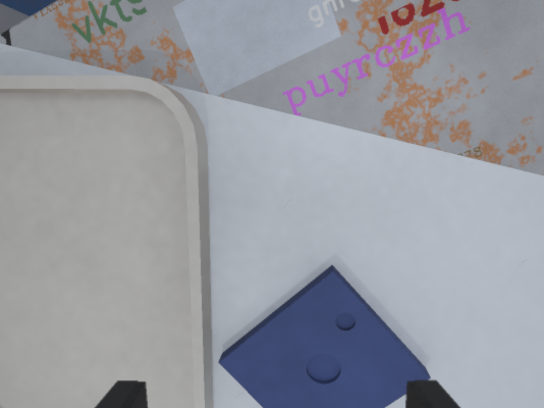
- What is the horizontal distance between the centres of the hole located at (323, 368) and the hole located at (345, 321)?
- About 3.9 centimetres.
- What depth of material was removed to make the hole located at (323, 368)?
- About 0.4 centimetres.
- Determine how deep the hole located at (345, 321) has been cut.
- About 0.4 centimetres.
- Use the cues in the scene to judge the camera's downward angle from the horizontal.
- About 79°.
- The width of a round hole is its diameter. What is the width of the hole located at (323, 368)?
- About 2.4 centimetres.
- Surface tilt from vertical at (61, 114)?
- About 90°.
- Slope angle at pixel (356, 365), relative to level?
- About 0°.
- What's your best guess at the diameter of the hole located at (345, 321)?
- About 1.3 centimetres.
